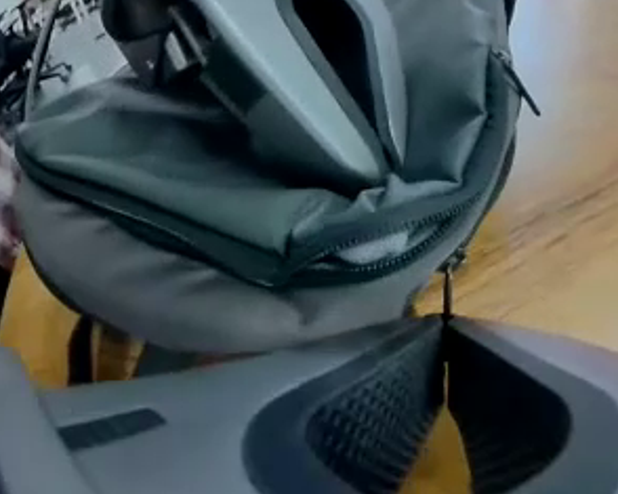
Find the depth of the spot at pixel (549,286). Answer in cm. No need to be exact. -> approx. 12 cm
Depth-wise, how much farther is the spot at pixel (532,196) than the spot at pixel (261,83), in cm? No need to be exact. -> approx. 4 cm
How far off is the spot at pixel (598,24) from whoever took this picture, in cm? No need to be exact. -> approx. 20 cm
What is the direct line distance between the spot at pixel (207,43) and the spot at pixel (549,286), in cm? No need to be exact. -> approx. 17 cm
What's the distance from my viewpoint to the spot at pixel (547,202), in cm? No need to be exact. -> approx. 14 cm
whats closer to the camera the spot at pixel (551,72) or the spot at pixel (207,43) -> the spot at pixel (207,43)
